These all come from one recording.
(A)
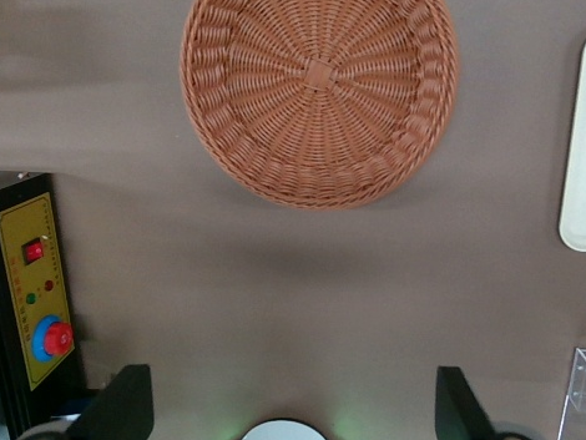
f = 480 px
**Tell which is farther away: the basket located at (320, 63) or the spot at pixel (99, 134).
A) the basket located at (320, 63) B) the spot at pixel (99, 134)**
B

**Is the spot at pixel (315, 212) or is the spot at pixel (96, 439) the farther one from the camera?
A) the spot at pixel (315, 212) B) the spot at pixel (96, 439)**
A

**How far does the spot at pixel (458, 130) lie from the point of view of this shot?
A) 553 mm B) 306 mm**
A

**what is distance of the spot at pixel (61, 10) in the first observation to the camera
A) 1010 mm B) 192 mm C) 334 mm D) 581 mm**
D

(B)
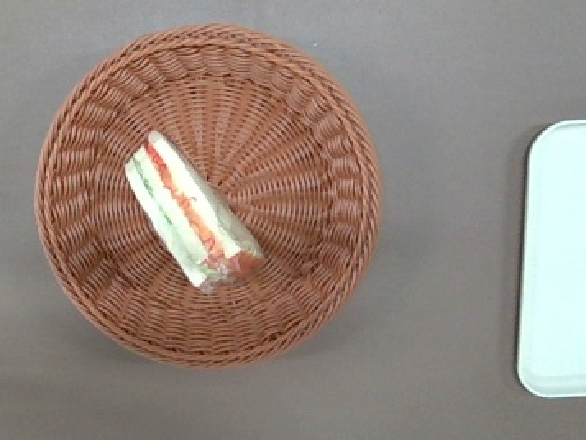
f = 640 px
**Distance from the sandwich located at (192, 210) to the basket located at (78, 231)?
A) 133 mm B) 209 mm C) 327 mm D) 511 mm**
A

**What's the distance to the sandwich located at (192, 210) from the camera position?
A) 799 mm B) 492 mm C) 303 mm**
B

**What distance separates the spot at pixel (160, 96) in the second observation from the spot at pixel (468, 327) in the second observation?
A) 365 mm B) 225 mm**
A

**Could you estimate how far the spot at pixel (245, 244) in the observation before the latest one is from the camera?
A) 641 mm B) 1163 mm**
A

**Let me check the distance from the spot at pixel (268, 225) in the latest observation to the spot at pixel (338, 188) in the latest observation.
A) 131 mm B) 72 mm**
B

